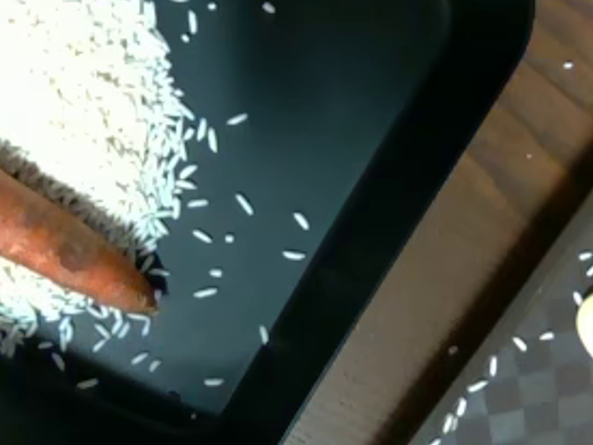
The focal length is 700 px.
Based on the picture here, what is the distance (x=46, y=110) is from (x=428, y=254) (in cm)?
12.4

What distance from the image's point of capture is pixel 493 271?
0.229 metres

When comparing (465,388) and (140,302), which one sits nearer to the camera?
(140,302)

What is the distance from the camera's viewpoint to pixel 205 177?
21.2 cm

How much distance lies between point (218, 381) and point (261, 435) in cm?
3.0

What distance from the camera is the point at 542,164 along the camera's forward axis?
0.221m

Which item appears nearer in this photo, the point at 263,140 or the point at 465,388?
the point at 263,140

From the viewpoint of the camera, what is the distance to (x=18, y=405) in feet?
0.704

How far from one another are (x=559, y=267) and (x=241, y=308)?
0.104 meters

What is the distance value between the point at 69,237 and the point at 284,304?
6.9 cm

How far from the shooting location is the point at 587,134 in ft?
0.719

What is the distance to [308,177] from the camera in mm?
214

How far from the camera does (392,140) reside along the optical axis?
211 millimetres

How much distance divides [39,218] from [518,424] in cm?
17.1

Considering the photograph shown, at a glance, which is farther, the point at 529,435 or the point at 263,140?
the point at 529,435

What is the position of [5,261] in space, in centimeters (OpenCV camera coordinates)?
(-8.9, 1.2, 21.3)

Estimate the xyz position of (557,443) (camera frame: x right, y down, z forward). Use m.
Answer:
(0.093, 0.079, 0.242)

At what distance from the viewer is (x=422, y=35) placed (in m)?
0.206

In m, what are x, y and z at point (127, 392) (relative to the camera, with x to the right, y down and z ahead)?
(-0.055, 0.056, 0.228)

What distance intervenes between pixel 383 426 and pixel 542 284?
0.239 ft

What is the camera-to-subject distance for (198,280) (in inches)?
8.65
